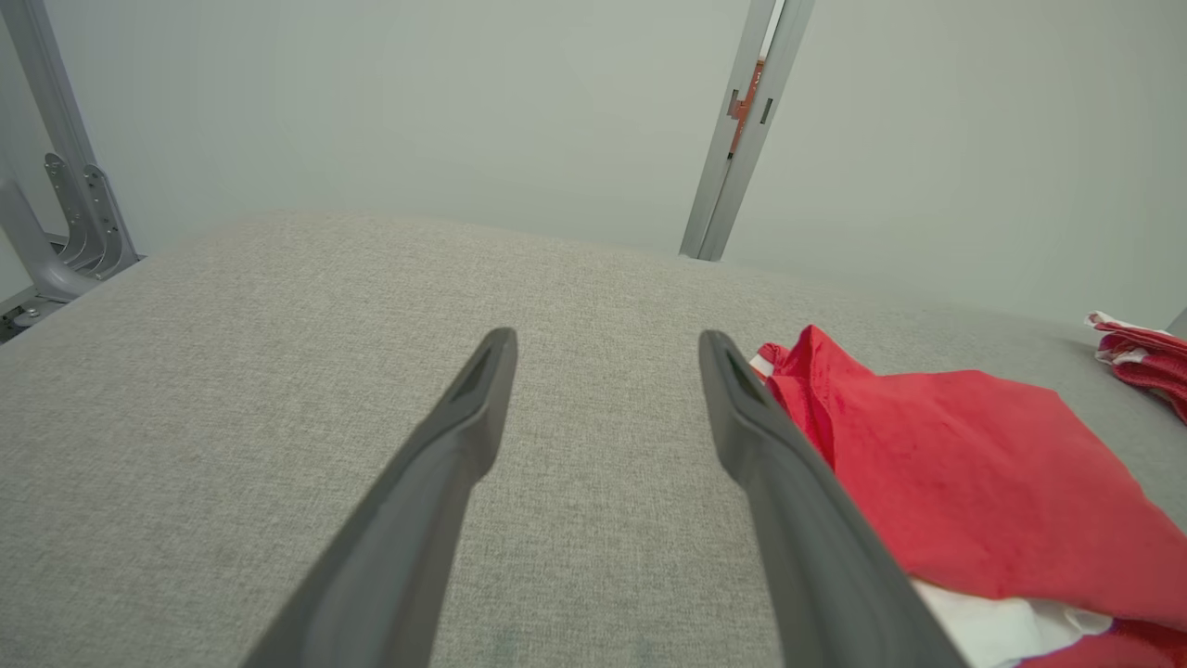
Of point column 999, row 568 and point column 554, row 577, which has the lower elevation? point column 554, row 577
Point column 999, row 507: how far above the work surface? about 32 millimetres
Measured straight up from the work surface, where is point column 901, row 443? about 38 millimetres
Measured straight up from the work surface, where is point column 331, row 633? about 122 millimetres
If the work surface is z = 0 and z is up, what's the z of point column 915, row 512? about 27 millimetres
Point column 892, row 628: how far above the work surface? about 131 millimetres
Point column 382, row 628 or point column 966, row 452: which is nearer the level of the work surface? point column 966, row 452
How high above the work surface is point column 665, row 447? about 0 millimetres
